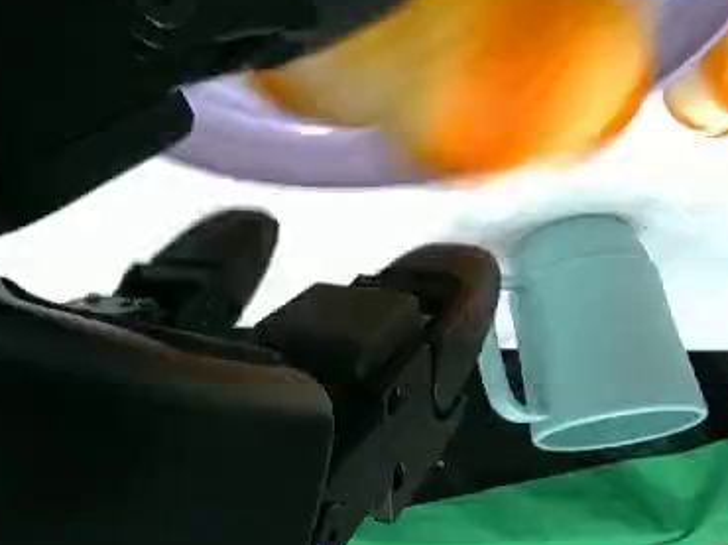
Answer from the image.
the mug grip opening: 0.092 m
